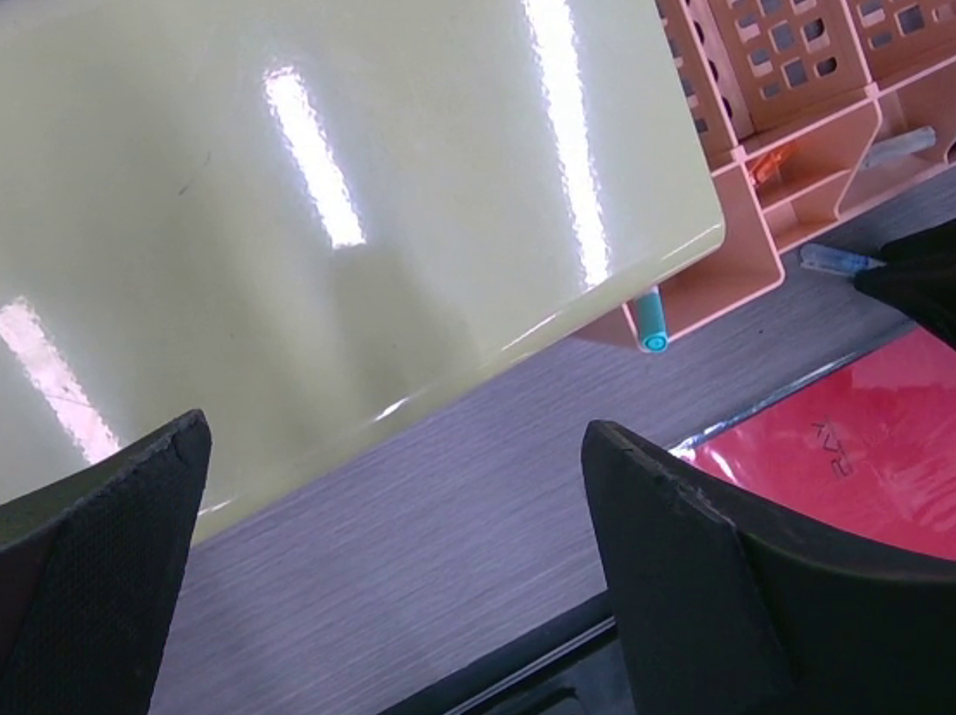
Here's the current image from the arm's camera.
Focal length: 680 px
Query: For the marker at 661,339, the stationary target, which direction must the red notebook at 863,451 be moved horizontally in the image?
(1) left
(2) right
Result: 1
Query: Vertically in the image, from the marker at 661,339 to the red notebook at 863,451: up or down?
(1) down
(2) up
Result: 1
